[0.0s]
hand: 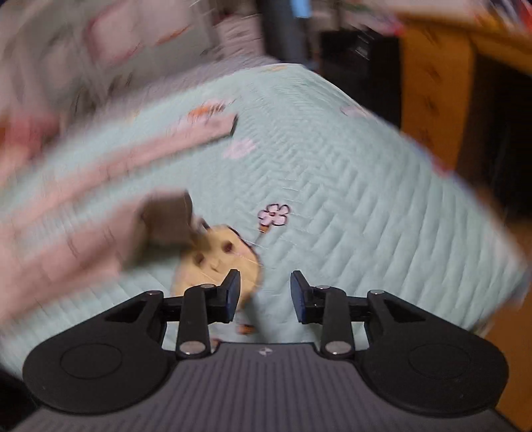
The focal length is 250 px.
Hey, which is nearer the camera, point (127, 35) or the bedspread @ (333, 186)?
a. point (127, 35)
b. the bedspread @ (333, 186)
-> b.
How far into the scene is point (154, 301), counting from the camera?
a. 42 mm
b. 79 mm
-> b.
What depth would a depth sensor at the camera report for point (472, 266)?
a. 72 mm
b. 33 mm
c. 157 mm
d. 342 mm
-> c.
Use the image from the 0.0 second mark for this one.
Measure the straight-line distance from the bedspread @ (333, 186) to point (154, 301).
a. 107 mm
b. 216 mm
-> b.
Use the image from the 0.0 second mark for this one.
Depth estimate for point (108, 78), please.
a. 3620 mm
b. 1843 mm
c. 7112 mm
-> b.
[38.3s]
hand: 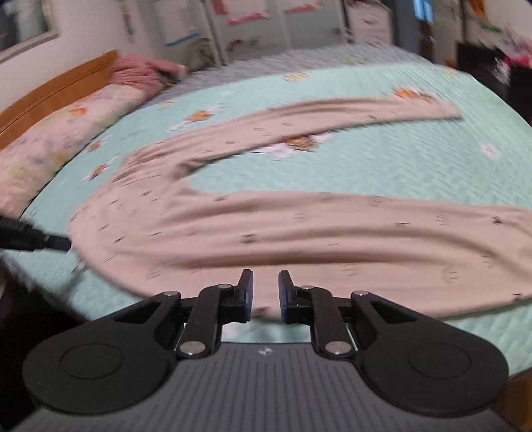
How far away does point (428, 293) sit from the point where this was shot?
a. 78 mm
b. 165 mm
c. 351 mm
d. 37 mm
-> b.
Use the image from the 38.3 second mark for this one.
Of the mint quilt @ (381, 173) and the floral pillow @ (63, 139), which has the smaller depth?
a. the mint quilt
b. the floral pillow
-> a.
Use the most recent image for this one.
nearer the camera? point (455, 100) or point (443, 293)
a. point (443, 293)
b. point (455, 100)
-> a.
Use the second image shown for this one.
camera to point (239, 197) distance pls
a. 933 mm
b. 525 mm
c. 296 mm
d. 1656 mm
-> c.
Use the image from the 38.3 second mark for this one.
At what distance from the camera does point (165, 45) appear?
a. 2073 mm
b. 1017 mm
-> a.
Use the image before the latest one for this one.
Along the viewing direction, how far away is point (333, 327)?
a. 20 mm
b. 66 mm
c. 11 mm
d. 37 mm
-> b.
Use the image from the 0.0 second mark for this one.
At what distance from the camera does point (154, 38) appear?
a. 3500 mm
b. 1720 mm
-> b.
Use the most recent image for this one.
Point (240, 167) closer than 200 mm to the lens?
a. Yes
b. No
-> b.
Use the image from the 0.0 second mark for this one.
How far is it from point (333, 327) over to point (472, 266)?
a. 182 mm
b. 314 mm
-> a.
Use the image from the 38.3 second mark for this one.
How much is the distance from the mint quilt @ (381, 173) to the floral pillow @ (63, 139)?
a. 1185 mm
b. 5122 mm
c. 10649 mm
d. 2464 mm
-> a.
